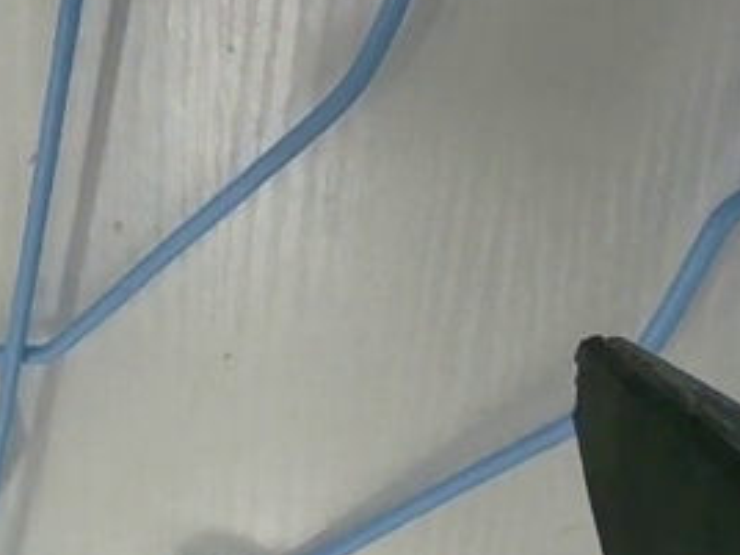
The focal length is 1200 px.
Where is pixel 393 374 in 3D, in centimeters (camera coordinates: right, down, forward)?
(0.4, 1.7, 21.8)

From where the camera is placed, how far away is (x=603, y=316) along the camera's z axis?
20.2 centimetres

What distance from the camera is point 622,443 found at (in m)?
0.135

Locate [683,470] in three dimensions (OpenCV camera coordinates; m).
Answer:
(0.029, 0.018, 0.117)

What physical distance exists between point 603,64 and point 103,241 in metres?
0.097

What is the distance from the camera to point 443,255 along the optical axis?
20.6 cm

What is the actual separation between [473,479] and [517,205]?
5.2cm

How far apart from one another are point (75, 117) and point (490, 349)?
8.5cm

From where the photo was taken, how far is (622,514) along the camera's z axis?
0.135 m

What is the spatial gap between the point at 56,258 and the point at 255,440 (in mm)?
52

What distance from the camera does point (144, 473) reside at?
0.244 m

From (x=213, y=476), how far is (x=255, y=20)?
0.308 ft

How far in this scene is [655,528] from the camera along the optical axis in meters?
0.124

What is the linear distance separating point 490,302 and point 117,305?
7.2 centimetres

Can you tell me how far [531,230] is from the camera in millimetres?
200

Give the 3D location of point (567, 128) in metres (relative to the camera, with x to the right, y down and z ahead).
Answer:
(0.031, -0.024, 0.191)

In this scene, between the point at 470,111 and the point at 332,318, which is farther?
the point at 332,318

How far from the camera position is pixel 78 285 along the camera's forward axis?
0.229 metres

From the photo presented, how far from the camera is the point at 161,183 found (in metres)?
0.215
